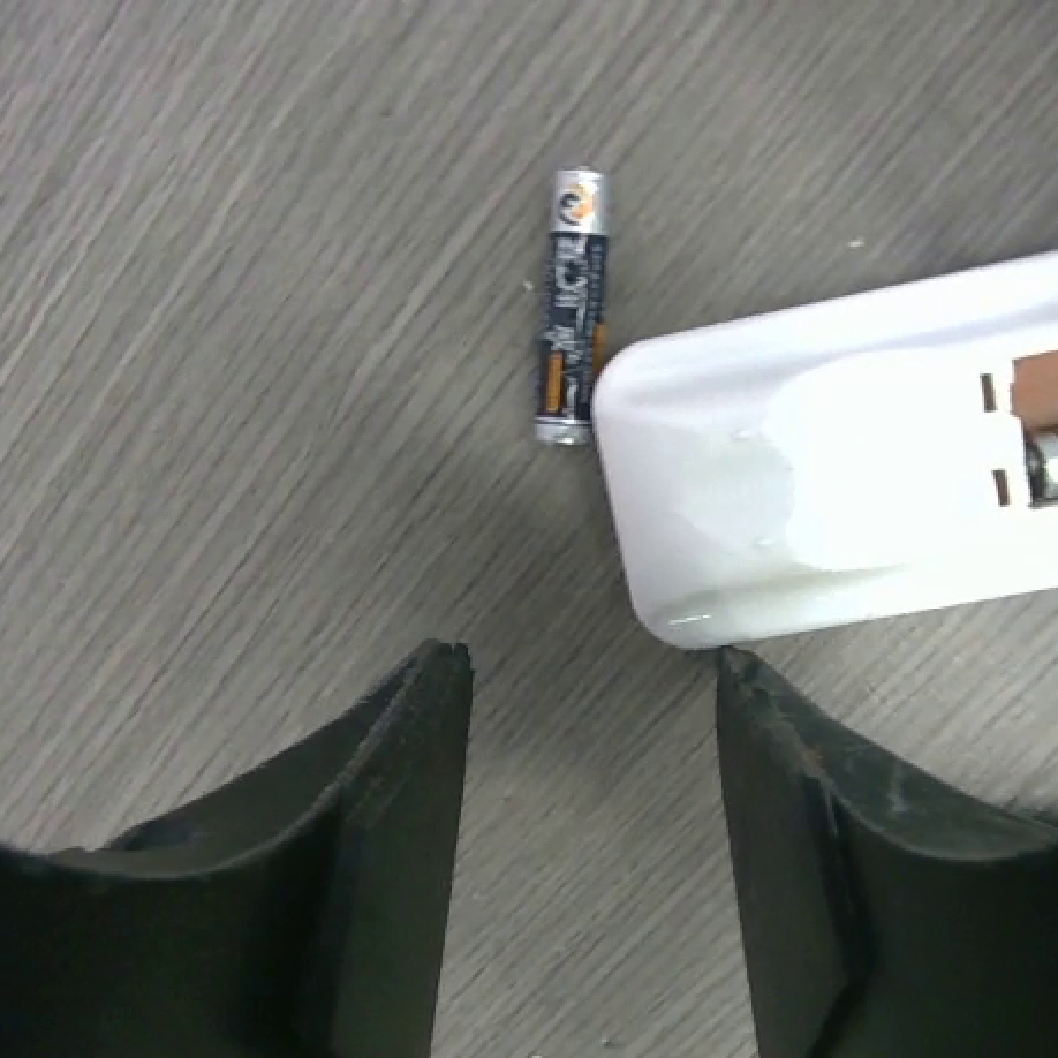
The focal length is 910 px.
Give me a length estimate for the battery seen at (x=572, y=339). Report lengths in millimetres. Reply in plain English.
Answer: A ruler laid along the battery seen at (x=572, y=339) would read about 41 mm.
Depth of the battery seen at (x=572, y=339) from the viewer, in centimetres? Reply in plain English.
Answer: Relative to the camera, the battery seen at (x=572, y=339) sits at a depth of 14.1 cm.
